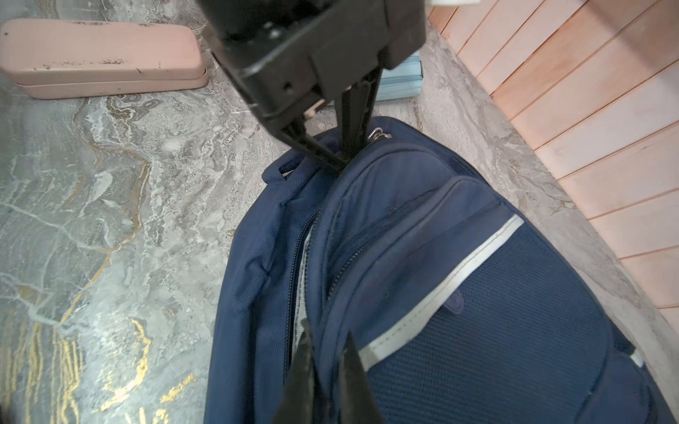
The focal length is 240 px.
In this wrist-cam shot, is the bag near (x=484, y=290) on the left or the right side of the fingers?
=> right
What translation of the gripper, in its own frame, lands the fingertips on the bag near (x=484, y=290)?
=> 0.104 m right; 0.025 m down; 0.050 m forward
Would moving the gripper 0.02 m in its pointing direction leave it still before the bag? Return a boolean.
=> True
